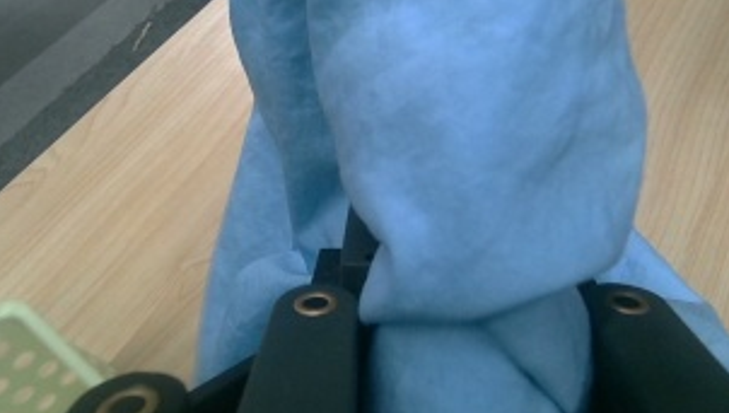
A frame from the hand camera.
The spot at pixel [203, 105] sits 16 inches from the camera.
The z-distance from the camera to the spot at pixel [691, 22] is 14 inches.
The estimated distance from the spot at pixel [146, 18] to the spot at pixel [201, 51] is 47 inches.
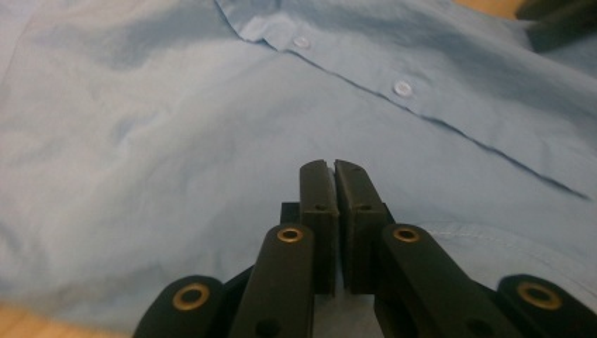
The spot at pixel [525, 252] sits 5 inches from the camera.
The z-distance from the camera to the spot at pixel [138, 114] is 7 inches.
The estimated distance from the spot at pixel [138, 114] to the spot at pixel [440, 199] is 7 inches.
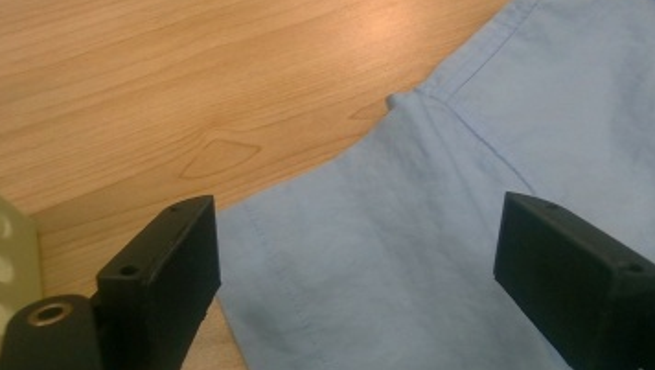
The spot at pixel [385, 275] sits 5 inches from the camera.
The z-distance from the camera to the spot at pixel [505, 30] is 7 inches.
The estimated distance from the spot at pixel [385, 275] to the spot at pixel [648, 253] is 3 inches.
